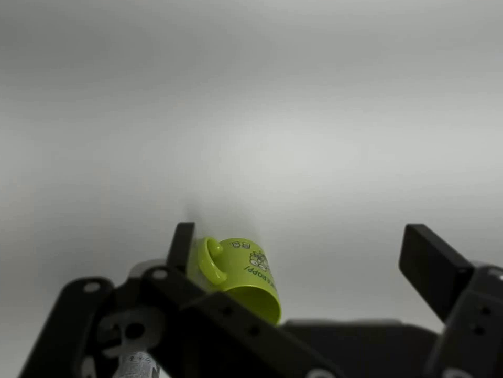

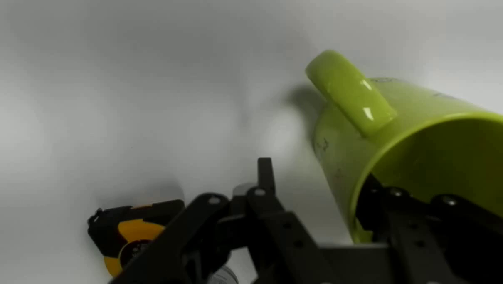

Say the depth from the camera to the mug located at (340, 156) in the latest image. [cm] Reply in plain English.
Looks like 15.3 centimeters.
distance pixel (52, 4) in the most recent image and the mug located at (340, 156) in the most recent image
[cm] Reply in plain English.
My estimate is 19.7 centimeters.
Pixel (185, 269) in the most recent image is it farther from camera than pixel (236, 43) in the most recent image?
No
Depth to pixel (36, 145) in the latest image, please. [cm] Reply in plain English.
That's 22.8 centimeters.
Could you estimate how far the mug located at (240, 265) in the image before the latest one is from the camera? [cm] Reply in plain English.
Approximately 43.2 centimeters.
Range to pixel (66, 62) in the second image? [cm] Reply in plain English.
It's 20.5 centimeters away.
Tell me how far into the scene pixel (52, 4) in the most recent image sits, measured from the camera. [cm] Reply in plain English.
About 19.2 centimeters.
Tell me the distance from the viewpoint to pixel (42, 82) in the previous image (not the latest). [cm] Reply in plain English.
38.1 centimeters or so.
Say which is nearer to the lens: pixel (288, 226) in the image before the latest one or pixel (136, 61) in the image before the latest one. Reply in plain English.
Pixel (136, 61) in the image before the latest one is closer.
